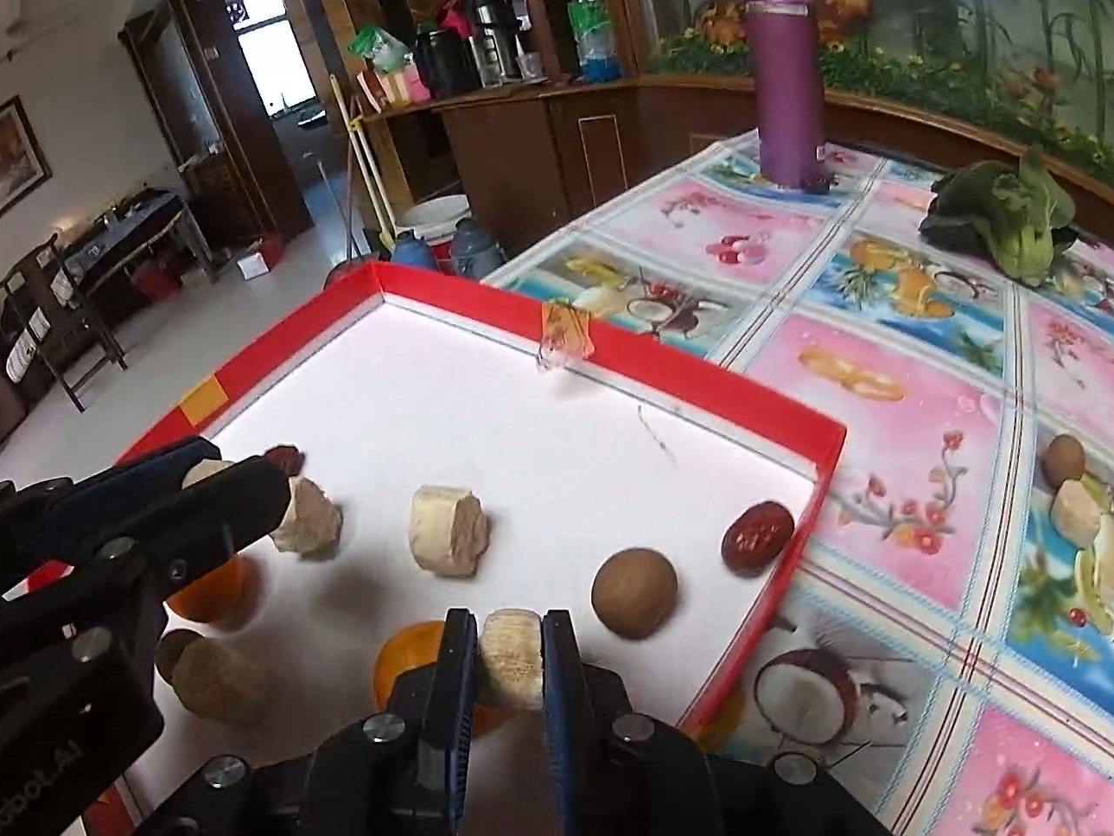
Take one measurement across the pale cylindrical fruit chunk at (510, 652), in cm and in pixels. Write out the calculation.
True span ≈ 2.2 cm
Opposite edges: (509, 608), (513, 707)
Span in pixels = sqrt((513 - 509)^2 + (707 - 608)^2) = 99 px
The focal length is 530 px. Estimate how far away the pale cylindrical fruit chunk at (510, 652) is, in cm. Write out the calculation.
Distance from the camera = focal length * true span / span in pixels = 530 * 2.2 / 99 = 11.8 cm
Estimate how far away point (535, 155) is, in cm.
124.8
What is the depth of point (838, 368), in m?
0.206
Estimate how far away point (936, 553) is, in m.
0.140
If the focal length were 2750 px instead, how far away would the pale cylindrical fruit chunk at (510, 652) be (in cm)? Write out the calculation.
Distance from the camera = focal length * true span / span in pixels = 2750 * 2.2 / 99 = 61.1 cm
